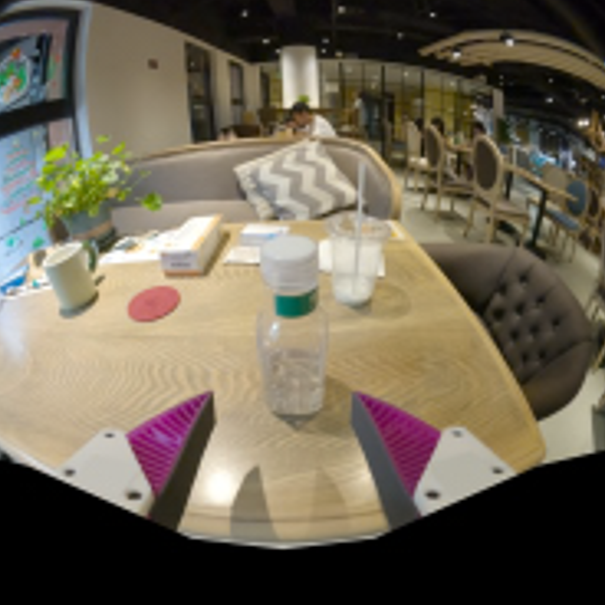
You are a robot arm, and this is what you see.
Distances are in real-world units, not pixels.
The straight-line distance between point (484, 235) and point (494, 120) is 13.8 ft.
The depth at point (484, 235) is 8.0 ft.
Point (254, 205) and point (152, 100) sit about 6.5 ft from each other.
